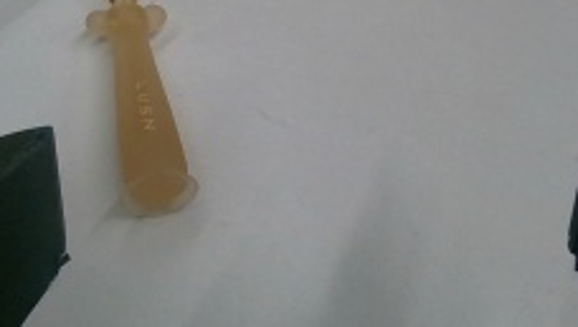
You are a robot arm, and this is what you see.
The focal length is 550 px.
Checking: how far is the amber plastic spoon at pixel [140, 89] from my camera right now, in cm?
16.2 cm
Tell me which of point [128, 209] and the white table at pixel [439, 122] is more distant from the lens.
the white table at pixel [439, 122]
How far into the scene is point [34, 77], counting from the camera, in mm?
178 mm
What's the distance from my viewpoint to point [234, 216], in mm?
161 mm
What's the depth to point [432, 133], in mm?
193 mm
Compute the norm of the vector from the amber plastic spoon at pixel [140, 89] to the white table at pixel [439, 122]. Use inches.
4.1 in
